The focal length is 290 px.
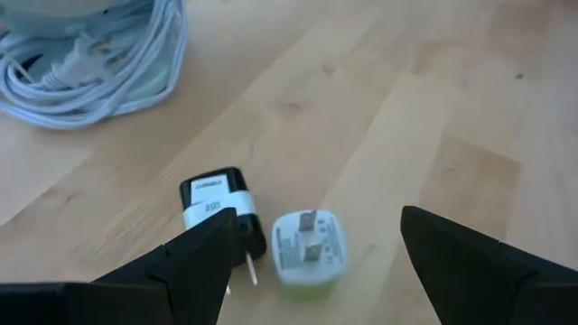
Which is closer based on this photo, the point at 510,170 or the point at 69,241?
the point at 69,241

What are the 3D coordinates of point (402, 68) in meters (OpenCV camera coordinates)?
(0.090, -0.079, 0.237)

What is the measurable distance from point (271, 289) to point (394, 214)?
0.256ft

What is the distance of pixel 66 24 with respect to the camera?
175 mm

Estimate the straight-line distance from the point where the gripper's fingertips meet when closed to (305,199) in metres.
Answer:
0.059

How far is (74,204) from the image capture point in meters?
0.166

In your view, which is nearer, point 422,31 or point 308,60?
point 308,60

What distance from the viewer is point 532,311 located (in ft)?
0.182

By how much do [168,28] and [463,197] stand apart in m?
0.224

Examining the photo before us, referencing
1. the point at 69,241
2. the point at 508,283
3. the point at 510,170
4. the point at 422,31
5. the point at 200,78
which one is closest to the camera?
the point at 508,283

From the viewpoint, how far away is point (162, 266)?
6.4cm

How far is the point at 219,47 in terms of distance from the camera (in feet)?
0.827

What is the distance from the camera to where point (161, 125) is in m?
0.200

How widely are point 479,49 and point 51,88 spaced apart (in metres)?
0.328

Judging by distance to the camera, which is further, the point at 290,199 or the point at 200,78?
the point at 200,78

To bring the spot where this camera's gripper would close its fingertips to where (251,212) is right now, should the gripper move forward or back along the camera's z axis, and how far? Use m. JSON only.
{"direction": "forward", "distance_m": 0.022}

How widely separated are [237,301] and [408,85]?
192 millimetres

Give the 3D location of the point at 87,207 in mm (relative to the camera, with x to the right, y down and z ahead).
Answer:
(-116, 24, 165)

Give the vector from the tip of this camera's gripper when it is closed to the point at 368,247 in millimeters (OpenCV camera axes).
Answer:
(30, 24, 43)

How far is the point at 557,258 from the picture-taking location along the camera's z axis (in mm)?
149

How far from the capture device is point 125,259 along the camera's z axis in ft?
0.487

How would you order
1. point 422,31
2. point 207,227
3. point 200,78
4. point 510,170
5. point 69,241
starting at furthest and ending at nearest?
point 422,31 → point 200,78 → point 510,170 → point 69,241 → point 207,227

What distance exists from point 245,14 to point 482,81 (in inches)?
8.57

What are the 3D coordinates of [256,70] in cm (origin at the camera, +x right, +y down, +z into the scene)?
(-2.8, -7.6, 23.4)

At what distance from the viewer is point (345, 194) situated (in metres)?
0.171

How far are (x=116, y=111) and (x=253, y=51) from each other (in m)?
0.117

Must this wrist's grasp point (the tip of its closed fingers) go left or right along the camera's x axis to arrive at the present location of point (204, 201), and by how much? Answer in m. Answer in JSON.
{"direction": "left", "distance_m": 0.049}
